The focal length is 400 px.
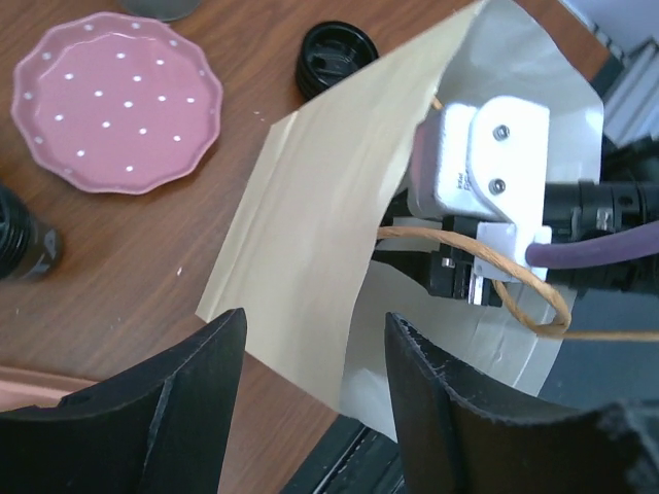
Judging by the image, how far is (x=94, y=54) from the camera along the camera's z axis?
41.8 centimetres

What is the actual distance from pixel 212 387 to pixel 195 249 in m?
0.34

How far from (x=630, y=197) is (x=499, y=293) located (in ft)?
0.26

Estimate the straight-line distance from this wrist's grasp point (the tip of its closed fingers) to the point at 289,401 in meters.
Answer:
0.31

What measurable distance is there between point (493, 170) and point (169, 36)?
424 mm

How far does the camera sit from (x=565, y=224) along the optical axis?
19.6cm

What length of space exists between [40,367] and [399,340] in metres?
0.40

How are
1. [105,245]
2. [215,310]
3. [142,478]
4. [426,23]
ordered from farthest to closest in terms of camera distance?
[426,23], [105,245], [215,310], [142,478]

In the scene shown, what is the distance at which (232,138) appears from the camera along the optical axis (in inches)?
17.67

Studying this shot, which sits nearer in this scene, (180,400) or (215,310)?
(180,400)

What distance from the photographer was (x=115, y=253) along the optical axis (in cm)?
40.5

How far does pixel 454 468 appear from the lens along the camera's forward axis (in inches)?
2.70

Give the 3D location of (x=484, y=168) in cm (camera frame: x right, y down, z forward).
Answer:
(5.2, -2.9, 14.1)

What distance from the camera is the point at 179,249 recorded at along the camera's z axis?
0.42 m

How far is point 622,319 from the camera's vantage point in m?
0.52

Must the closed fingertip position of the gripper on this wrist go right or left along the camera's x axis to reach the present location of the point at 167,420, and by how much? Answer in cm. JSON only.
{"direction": "left", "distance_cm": 2.5}

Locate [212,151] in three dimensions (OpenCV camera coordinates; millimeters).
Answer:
(-136, -109, 442)

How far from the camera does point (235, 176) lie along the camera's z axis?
1.454ft

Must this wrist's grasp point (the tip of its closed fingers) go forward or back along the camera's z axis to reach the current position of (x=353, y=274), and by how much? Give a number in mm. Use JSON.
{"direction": "forward", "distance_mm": 35}

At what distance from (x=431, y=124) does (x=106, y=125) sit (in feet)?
1.27

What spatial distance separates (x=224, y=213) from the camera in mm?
435

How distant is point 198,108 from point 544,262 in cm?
40.2

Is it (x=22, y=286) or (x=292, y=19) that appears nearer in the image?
(x=22, y=286)

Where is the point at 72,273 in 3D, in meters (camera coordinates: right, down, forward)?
(-0.261, 0.023, 0.393)

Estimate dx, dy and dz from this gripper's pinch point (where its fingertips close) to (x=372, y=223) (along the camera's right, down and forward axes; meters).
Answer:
(0.025, -0.036, 0.035)

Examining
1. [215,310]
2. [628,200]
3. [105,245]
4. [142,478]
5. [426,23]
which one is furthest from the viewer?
[426,23]

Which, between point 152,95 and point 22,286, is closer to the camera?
point 22,286
